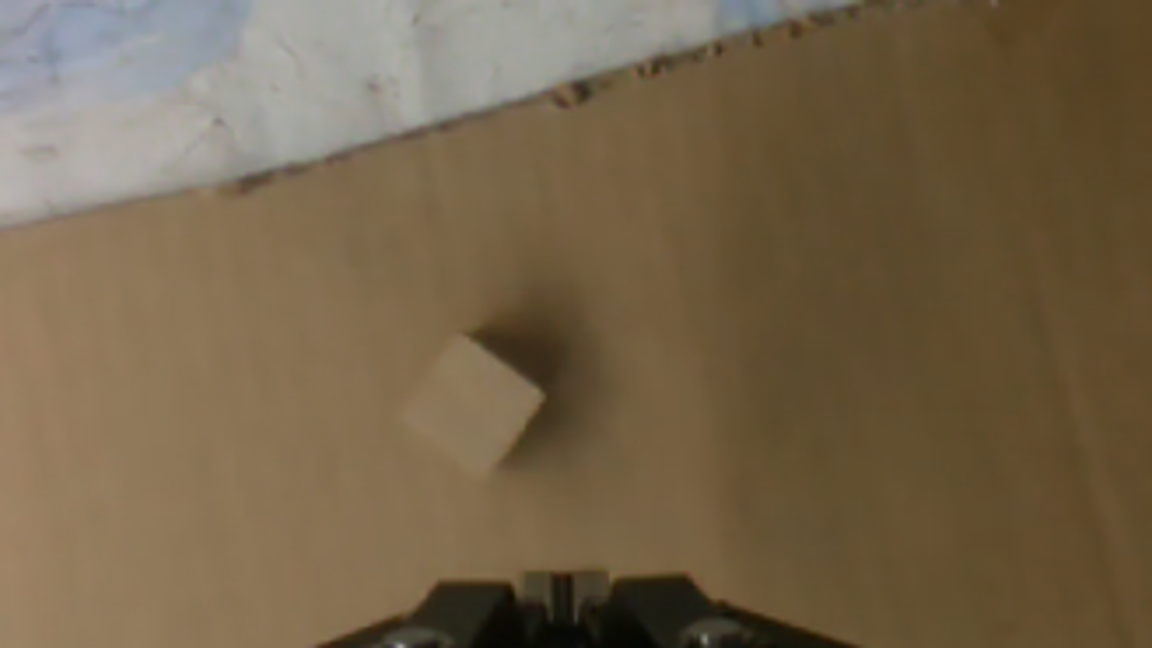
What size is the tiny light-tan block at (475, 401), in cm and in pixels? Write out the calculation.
Real size ≈ 2.0 cm
Endpoints: (438, 451), (503, 364)
Size in pixels = √((503 − 438)² + (451 − 364)²) = 109 px
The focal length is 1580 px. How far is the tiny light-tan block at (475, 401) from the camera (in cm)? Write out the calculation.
Distance = focal length × real size ÷ size in pixels = 1580 × 2.0 ÷ 109 = 29.0 cm
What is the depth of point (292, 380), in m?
0.317
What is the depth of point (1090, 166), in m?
0.308
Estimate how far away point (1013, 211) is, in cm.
30.9
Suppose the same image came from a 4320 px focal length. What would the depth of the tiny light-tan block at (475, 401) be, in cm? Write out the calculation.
Distance = focal length × real size ÷ size in pixels = 4320 × 2.0 ÷ 109 = 79.3 cm
